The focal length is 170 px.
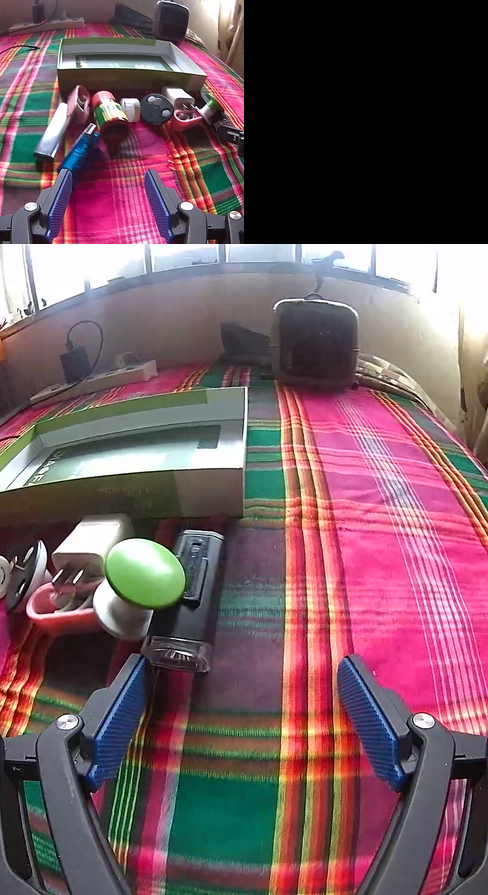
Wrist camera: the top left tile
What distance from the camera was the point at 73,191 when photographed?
0.13m

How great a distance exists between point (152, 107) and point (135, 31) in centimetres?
44.9

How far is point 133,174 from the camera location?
0.16m

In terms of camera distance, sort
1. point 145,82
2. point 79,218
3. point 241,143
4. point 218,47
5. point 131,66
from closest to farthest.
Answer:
point 79,218
point 241,143
point 145,82
point 131,66
point 218,47

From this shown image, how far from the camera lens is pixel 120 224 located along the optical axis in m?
0.12

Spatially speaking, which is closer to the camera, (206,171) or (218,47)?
(206,171)

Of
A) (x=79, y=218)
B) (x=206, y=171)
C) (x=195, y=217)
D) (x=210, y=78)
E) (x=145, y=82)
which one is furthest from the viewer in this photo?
(x=210, y=78)

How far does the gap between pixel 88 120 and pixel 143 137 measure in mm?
66

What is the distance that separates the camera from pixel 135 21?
22.81 inches

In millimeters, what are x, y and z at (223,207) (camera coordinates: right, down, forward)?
(107, 85, 138)

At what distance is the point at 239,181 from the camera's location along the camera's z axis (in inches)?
6.39

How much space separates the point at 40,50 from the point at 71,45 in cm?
8.3

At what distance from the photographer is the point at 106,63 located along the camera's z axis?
30.5cm

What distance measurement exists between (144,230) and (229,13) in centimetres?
80.5

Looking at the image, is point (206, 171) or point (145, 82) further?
point (145, 82)

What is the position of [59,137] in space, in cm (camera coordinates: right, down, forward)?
(-6.3, 1.5, 16.4)

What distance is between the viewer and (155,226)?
122 millimetres

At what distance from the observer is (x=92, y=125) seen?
5.93 inches

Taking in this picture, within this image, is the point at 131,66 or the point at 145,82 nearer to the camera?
the point at 145,82

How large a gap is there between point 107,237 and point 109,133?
0.10 meters

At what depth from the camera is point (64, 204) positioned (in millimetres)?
90

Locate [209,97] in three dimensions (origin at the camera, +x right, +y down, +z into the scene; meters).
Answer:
(0.131, -0.037, 0.231)

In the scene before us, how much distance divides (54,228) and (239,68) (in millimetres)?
809
